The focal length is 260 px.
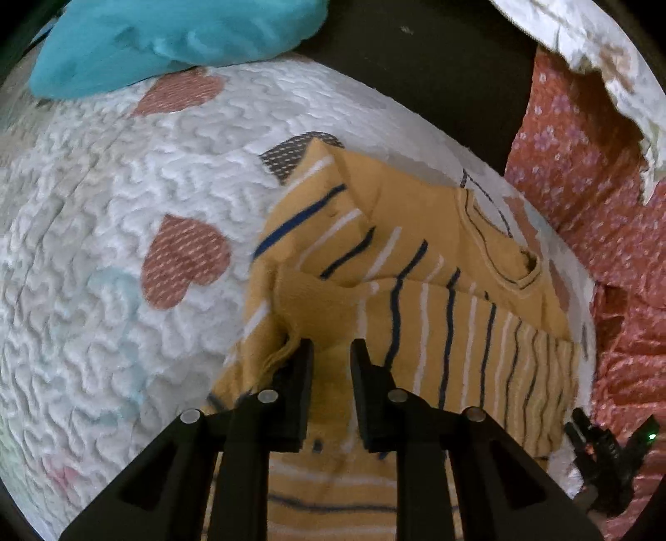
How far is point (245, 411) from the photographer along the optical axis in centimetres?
6.8

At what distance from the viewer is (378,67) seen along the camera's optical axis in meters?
0.260

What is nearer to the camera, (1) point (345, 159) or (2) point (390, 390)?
(2) point (390, 390)

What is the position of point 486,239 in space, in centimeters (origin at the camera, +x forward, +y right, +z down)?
(21.4, 15.1, -3.9)

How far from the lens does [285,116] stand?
0.197 meters

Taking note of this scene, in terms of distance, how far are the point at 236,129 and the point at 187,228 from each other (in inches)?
3.85

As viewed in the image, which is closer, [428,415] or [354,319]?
[428,415]

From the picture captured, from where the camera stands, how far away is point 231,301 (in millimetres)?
142

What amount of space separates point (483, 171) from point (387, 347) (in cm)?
31.7

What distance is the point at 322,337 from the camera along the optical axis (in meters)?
0.126

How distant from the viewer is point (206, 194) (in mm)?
156

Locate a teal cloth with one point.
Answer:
(166, 37)

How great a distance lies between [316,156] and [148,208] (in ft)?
0.414

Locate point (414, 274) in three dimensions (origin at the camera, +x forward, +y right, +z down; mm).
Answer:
(161, 55, -3)

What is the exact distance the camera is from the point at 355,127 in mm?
222

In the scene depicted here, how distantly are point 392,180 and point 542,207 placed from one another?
38.0 cm

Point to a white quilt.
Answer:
(104,232)

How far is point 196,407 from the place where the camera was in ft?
0.376

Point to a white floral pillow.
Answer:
(590,45)

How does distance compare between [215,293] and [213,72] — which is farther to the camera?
[213,72]
